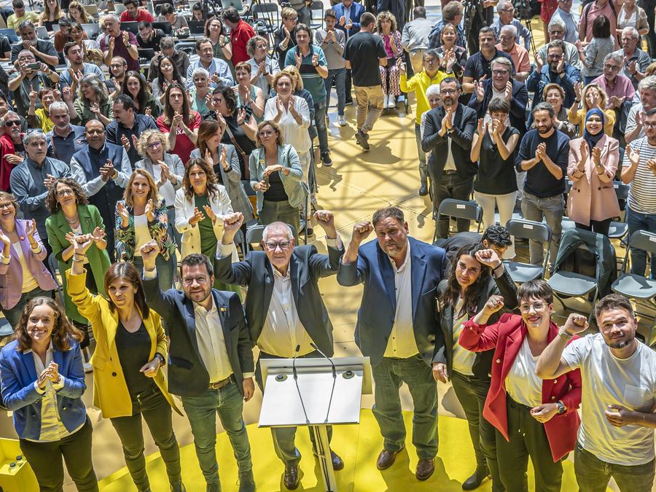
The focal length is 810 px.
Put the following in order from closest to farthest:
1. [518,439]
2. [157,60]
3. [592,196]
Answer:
[518,439] < [592,196] < [157,60]

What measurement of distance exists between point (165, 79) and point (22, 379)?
5094 mm

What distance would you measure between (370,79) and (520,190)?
8.48 feet

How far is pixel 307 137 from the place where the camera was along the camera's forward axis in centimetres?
758

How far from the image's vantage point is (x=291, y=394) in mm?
3725

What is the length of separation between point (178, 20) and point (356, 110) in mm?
3287

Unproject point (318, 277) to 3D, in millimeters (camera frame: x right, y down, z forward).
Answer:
(-50, 170, 4398)

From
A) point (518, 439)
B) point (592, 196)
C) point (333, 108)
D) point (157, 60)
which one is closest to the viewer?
point (518, 439)

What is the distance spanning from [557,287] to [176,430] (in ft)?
9.57

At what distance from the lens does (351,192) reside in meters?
8.92

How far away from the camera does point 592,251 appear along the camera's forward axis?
239 inches

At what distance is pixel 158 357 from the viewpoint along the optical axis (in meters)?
4.21

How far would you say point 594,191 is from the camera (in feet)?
20.1

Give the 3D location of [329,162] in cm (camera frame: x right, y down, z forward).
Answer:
(1, -98, 945)

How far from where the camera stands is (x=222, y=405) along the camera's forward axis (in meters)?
4.37

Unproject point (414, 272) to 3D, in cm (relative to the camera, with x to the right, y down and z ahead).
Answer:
(45, 14, 427)

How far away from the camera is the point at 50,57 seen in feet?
31.2

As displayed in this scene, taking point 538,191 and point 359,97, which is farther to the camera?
point 359,97

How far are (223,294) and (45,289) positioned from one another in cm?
206

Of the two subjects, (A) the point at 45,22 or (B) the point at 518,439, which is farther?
(A) the point at 45,22

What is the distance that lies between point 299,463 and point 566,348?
1.97 metres

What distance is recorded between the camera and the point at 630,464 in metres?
3.71

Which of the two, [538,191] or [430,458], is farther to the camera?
[538,191]
